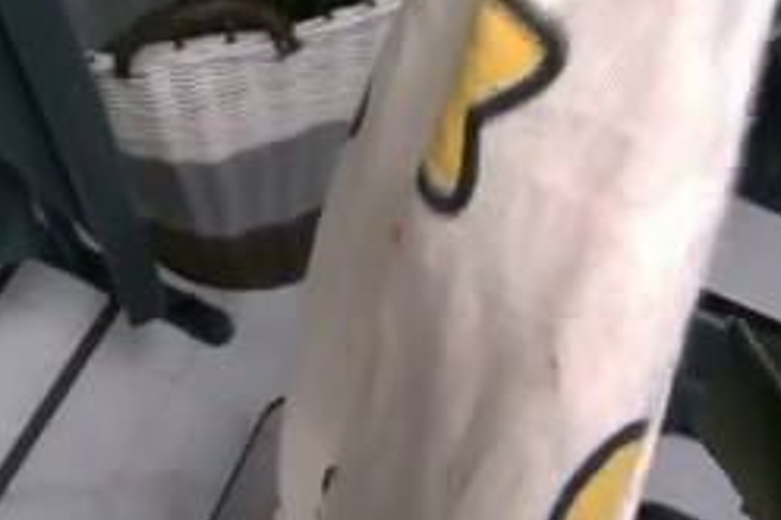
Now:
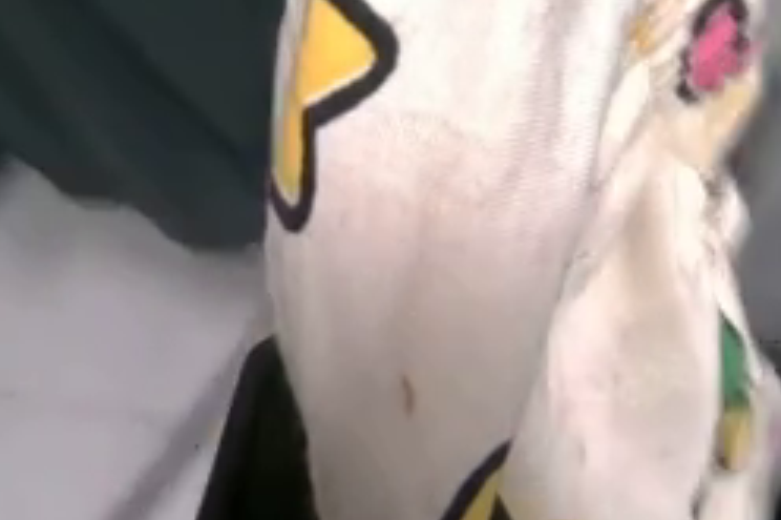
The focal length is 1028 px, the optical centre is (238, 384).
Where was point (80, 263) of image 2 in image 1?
out of view
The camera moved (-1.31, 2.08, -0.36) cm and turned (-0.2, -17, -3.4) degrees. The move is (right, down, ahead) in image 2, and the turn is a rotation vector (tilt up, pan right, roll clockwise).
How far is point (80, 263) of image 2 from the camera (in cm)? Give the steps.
Same point in image 1: out of view, so can't triangulate
Depth ≈ 142.5 cm
